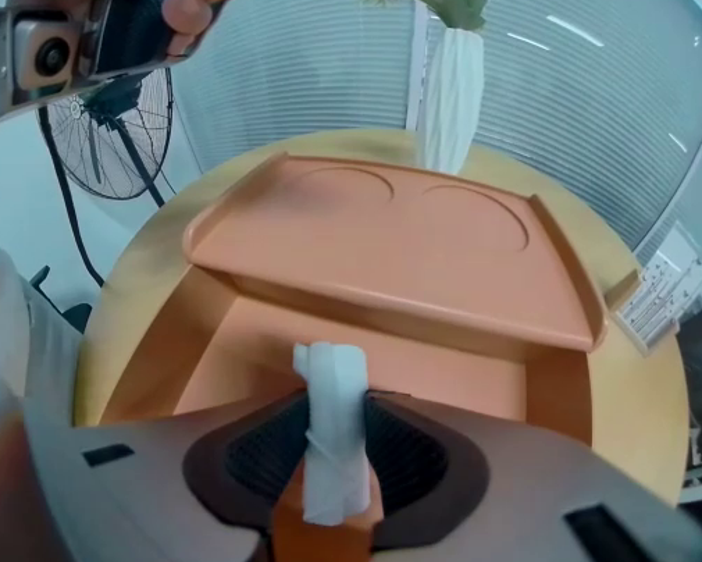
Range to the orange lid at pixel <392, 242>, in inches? 4.6 in
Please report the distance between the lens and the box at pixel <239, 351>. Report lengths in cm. 13.9 cm
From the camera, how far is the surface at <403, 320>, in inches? 4.8 in
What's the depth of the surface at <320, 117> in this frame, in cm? 66.1 cm
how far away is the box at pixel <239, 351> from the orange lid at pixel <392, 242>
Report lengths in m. 0.131 m
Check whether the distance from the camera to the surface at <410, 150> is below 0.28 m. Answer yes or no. no
